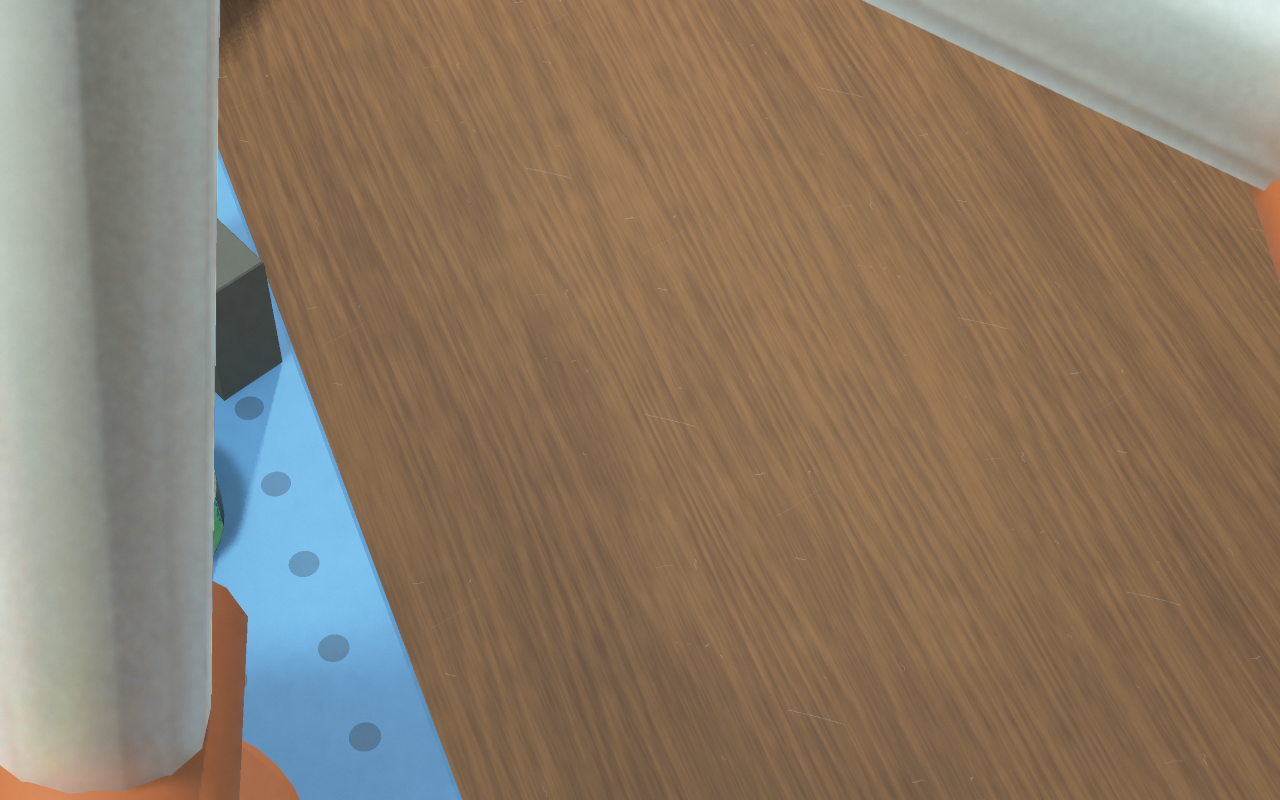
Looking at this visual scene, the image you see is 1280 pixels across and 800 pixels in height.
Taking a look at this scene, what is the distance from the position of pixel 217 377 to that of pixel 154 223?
0.516 m

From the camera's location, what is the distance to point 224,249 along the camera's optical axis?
947mm

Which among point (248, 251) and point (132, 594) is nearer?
point (132, 594)

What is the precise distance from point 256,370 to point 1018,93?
1.144 m

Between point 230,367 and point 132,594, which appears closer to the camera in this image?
point 132,594

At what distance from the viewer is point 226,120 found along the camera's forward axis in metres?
1.917

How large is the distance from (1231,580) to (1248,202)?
0.407 m

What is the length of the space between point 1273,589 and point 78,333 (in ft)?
4.392

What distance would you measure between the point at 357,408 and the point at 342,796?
0.879m

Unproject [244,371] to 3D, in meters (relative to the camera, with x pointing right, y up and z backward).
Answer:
(-0.187, 0.013, -0.987)

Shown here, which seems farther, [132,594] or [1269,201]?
[132,594]

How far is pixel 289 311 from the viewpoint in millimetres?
1790

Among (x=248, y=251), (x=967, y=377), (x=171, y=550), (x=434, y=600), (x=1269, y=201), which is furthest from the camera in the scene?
(x=967, y=377)

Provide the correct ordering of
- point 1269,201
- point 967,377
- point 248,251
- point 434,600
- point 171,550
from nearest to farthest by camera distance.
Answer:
point 1269,201
point 171,550
point 248,251
point 434,600
point 967,377

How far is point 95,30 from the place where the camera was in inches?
16.27

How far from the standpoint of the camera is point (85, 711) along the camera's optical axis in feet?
2.084

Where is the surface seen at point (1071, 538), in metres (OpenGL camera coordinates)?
(0.347, -0.111, -1.677)

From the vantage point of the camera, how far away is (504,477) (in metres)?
1.696

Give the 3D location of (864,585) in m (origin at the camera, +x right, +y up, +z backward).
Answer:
(0.177, -0.146, -1.646)

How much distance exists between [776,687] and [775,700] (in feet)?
0.037

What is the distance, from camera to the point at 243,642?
763 millimetres

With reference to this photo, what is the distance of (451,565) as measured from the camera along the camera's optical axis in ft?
5.402

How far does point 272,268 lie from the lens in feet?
5.961
